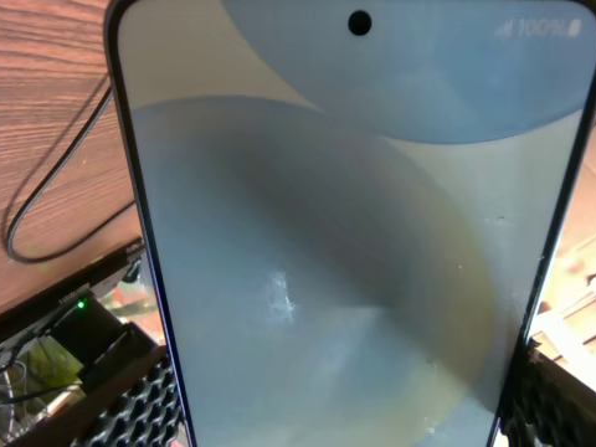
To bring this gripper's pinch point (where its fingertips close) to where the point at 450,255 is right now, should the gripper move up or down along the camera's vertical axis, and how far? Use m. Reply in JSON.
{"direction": "up", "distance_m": 0.028}

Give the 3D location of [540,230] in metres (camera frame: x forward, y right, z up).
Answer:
(0.069, 0.044, -0.001)

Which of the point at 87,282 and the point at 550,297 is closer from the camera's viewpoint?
the point at 87,282

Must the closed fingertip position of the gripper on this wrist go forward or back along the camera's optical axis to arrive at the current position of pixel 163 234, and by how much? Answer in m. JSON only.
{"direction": "back", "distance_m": 0.017}

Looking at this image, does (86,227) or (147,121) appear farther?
(86,227)

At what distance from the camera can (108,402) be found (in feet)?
0.224

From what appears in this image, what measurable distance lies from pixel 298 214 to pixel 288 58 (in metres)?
0.026

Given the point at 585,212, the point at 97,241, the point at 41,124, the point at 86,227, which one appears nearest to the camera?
the point at 41,124

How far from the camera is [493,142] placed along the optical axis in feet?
0.211

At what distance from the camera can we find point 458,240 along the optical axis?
0.073 meters

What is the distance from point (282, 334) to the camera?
8.6cm

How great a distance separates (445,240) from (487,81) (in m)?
0.028

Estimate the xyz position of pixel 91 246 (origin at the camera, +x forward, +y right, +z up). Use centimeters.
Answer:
(50.2, -24.7, -2.8)

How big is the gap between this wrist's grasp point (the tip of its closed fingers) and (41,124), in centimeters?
26.1

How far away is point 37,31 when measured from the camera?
0.698 feet

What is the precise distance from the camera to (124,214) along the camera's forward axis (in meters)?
0.509

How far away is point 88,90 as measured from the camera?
27.7 centimetres

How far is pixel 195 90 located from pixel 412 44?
35 millimetres

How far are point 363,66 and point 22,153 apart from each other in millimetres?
285

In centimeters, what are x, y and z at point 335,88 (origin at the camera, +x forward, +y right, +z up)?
(6.4, 0.6, 2.1)

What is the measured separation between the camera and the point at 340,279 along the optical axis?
79 millimetres

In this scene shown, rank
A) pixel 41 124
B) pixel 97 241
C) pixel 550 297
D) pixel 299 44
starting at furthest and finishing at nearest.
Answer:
1. pixel 550 297
2. pixel 97 241
3. pixel 41 124
4. pixel 299 44

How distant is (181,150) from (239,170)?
0.40 inches

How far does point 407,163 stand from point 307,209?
19mm

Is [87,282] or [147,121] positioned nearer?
[147,121]

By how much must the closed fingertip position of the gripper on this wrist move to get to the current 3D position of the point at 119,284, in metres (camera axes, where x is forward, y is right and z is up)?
(0.529, -0.272, -0.058)

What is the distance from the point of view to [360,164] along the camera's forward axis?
69 mm
